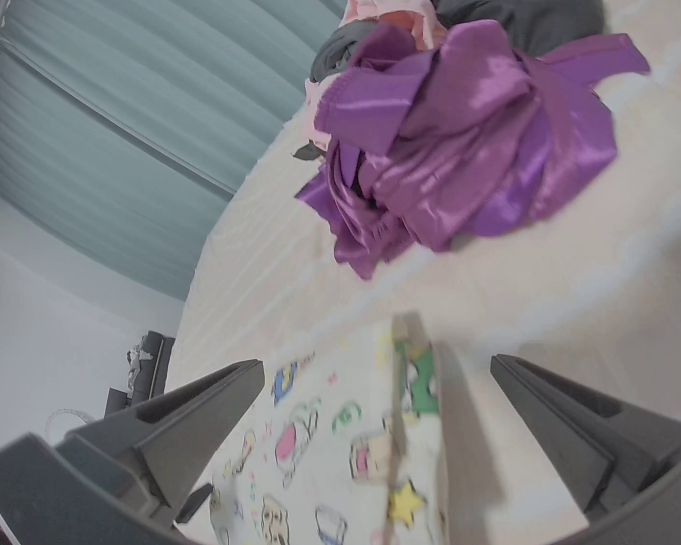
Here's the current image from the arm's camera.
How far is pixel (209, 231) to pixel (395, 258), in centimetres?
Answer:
196.0 cm
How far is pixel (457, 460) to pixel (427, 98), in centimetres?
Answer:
17.7 cm
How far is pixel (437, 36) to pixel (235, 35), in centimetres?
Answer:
136.3 cm
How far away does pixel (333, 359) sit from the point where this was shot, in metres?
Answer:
0.166 m
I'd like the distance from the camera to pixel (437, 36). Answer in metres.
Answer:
0.155 m
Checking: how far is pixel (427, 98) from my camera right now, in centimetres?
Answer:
9.2 cm
